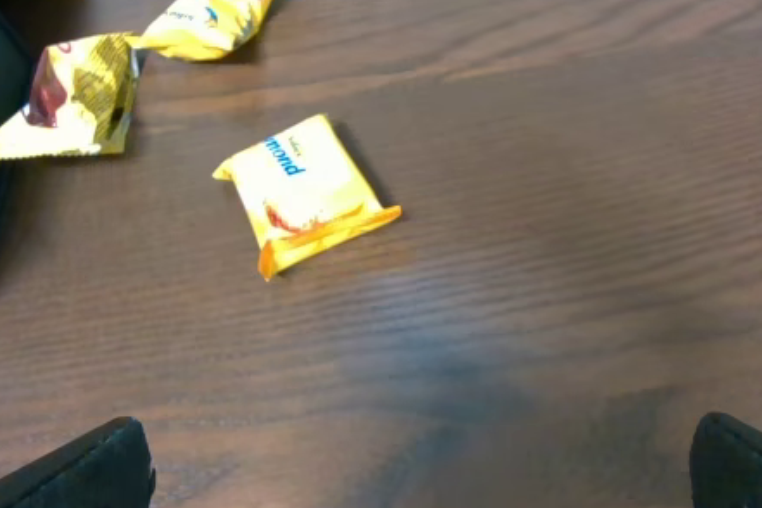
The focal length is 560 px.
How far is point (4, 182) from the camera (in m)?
0.283
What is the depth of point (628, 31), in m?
0.304
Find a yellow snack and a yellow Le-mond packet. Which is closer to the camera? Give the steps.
Yellow snack: at (73, 120), depth ~ 26.0 cm
Yellow Le-mond packet: at (306, 196), depth ~ 22.9 cm
Depths: 22.9 < 26.0
Closer to the camera: yellow Le-mond packet
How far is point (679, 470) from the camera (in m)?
0.181
